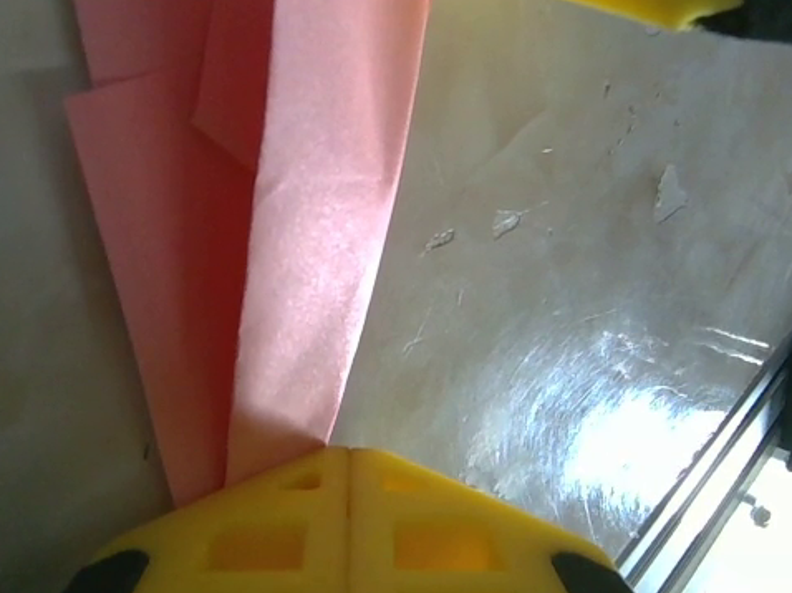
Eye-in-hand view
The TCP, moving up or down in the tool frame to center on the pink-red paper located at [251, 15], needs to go 64 millimetres up.
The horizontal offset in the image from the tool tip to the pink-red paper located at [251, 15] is 10 millimetres to the left.
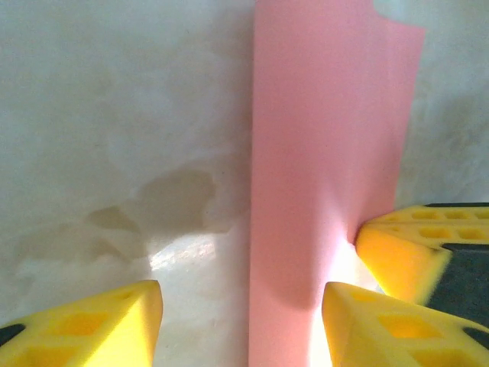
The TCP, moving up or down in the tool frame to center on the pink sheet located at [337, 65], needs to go 64 millimetres up.
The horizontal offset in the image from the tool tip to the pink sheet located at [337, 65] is 35 millimetres to the right.
